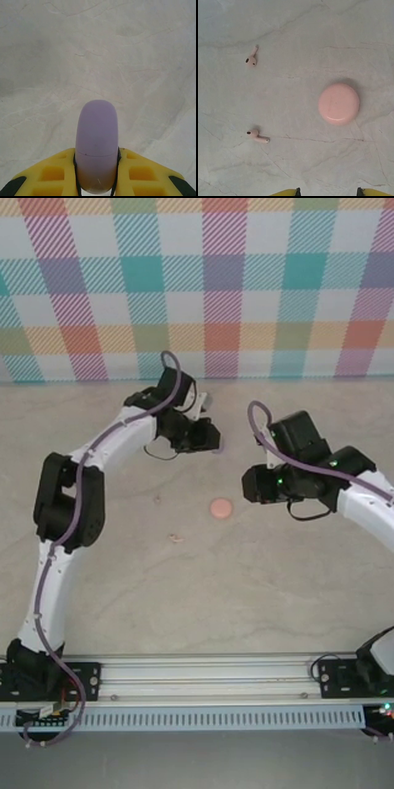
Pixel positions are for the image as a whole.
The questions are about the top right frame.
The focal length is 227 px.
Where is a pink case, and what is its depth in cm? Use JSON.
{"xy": [338, 104], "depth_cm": 26.3}
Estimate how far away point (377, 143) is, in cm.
26.1
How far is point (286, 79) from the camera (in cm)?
30.6
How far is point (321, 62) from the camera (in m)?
0.29
